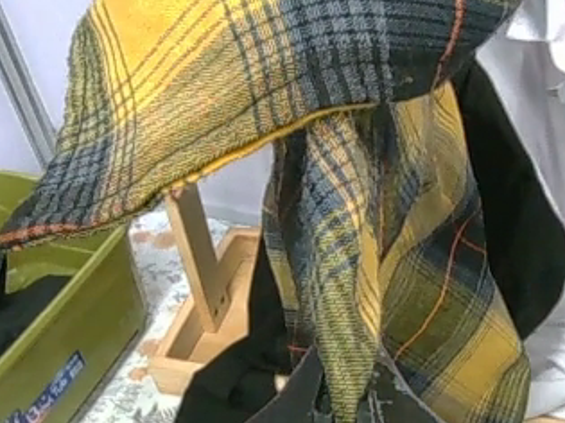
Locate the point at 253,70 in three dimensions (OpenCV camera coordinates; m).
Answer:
(-0.004, -0.022, 0.112)

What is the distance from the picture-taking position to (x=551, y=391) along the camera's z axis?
24.35 inches

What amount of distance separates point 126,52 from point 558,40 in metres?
0.473

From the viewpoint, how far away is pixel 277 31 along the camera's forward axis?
11.0 centimetres

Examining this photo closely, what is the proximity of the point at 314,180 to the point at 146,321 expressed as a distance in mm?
804

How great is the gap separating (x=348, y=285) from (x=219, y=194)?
95.8 centimetres

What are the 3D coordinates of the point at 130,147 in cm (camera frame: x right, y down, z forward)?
(-2.6, -1.1, 12.7)

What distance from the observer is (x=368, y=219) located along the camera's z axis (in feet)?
0.366

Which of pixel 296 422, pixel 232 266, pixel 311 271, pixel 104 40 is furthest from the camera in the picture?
pixel 232 266

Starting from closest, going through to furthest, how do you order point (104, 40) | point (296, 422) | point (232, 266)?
point (296, 422) < point (104, 40) < point (232, 266)

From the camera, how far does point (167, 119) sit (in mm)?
122

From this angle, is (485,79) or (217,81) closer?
(217,81)

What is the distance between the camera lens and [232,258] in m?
0.898

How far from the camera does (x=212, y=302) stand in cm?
84.2

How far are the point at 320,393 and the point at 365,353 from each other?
0.035ft

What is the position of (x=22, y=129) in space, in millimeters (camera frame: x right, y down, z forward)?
(-396, -124, 1122)

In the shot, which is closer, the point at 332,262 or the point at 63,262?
the point at 332,262

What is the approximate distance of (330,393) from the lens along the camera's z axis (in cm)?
10.2

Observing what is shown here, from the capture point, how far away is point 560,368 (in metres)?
0.622

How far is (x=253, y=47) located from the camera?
0.112 meters

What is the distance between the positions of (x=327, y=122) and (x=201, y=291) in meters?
0.717

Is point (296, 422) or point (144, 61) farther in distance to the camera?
point (144, 61)

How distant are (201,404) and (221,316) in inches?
5.50
